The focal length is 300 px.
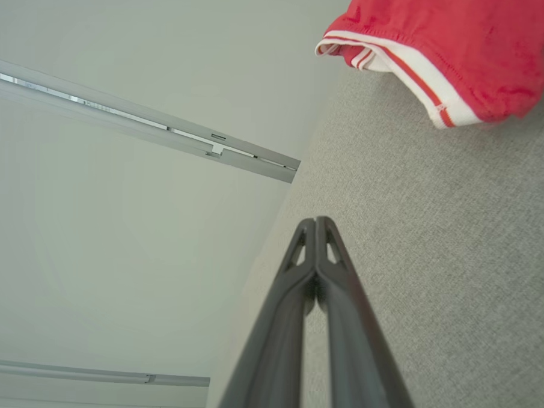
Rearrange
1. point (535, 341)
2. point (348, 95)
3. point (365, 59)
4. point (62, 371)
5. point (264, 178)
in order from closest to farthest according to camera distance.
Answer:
point (535, 341) → point (365, 59) → point (348, 95) → point (264, 178) → point (62, 371)

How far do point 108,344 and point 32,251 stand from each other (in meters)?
0.41

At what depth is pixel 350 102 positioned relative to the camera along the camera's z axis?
1.062ft

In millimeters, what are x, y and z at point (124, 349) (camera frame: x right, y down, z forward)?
(-503, 501, 1074)

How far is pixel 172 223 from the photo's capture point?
2.817 feet

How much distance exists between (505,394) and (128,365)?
4.189 ft

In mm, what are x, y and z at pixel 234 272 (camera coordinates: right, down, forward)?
(-116, 220, 975)

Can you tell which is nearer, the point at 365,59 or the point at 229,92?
the point at 365,59

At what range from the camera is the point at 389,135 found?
0.23m

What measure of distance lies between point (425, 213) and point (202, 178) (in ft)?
2.26

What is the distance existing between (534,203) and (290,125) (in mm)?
679

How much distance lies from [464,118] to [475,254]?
6.8 centimetres

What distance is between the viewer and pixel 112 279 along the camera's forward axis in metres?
0.92

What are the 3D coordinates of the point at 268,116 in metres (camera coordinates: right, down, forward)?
(-0.005, -0.219, 0.749)

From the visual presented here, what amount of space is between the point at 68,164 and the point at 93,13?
1.113 feet

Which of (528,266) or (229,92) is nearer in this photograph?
(528,266)

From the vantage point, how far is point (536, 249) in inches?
4.52

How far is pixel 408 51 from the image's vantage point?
163mm

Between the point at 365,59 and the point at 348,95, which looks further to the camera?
the point at 348,95

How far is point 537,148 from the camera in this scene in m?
0.12

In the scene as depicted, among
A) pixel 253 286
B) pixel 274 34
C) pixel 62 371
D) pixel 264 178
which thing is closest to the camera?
pixel 253 286

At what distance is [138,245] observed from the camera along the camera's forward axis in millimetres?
876

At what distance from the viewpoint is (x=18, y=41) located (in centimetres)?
62.0
